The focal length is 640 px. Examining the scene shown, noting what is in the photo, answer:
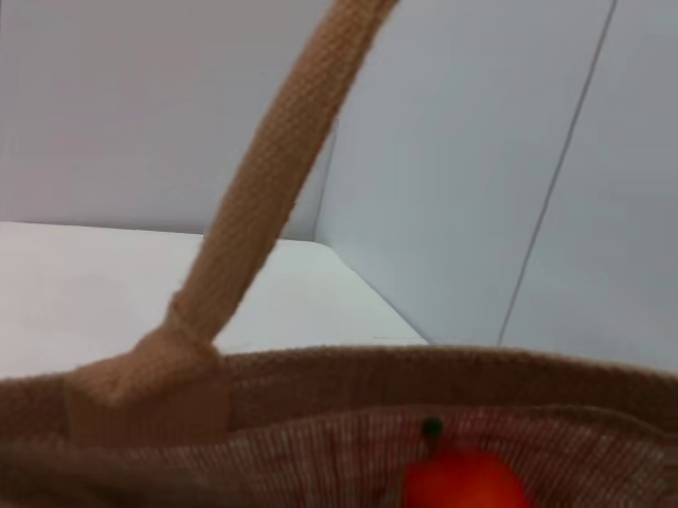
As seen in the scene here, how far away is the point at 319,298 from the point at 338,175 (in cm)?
25.0

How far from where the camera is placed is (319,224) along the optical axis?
103.4cm

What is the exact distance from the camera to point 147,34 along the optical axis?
2.605ft

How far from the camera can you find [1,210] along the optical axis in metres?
0.803

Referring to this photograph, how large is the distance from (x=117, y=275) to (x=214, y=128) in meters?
0.256

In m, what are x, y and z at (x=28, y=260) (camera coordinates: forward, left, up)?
(0.718, 0.353, -0.006)

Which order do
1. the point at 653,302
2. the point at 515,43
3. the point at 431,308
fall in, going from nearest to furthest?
the point at 653,302
the point at 515,43
the point at 431,308

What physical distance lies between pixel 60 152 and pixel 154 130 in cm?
11.6

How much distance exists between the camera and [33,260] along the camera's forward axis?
2.365 feet

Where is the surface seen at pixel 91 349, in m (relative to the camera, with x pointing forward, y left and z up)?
(0.573, 0.226, -0.084)

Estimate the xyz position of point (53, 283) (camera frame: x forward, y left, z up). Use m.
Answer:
(0.680, 0.307, -0.029)

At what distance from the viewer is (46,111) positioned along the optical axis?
781 mm

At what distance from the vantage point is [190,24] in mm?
810

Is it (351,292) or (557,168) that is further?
(351,292)

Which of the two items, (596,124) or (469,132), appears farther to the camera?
(469,132)

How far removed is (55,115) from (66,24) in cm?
10.8

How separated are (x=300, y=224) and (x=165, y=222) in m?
0.221

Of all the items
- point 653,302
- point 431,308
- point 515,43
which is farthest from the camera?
point 431,308

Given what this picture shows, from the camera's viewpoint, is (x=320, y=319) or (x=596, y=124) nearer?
(x=596, y=124)

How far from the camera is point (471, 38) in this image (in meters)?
0.655

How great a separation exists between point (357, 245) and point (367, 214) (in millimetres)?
51

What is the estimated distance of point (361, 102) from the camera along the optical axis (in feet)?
2.934

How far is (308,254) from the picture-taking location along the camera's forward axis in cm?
93.8
